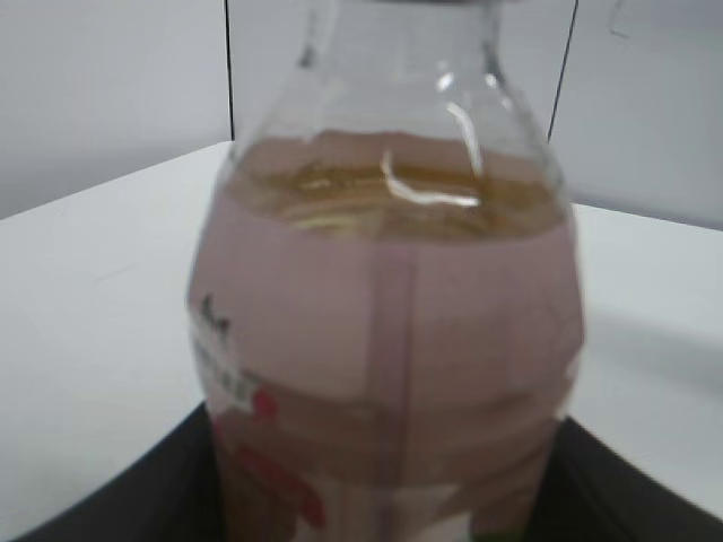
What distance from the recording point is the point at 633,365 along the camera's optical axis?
0.997 ft

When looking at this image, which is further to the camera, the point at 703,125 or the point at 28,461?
the point at 703,125

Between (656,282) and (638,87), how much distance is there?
0.175m

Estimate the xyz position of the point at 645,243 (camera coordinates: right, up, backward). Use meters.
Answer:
(0.228, 0.007, -0.449)

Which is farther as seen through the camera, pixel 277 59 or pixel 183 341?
pixel 277 59

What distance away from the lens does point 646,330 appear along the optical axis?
1.101ft

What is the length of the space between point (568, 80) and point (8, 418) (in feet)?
1.531

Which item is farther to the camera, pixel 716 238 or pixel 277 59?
pixel 277 59

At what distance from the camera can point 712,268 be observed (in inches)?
16.37

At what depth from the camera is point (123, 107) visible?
558mm

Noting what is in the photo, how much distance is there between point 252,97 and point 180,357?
1.423 feet

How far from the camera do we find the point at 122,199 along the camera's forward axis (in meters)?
0.470

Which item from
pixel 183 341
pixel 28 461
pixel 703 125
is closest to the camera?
pixel 28 461

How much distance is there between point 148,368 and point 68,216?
8.33 inches

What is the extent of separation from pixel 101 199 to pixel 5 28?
0.494 feet

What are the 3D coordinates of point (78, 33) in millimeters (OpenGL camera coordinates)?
(-250, 194, -496)

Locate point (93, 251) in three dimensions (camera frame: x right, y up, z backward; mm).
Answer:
(-186, 1, -388)

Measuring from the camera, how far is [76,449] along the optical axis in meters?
0.232

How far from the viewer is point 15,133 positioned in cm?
47.4

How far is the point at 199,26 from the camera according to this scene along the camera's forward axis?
607 millimetres

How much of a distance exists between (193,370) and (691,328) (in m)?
0.293

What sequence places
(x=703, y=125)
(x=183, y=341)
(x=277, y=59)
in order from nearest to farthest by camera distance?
(x=183, y=341), (x=703, y=125), (x=277, y=59)

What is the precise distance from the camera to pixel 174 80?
0.600 metres
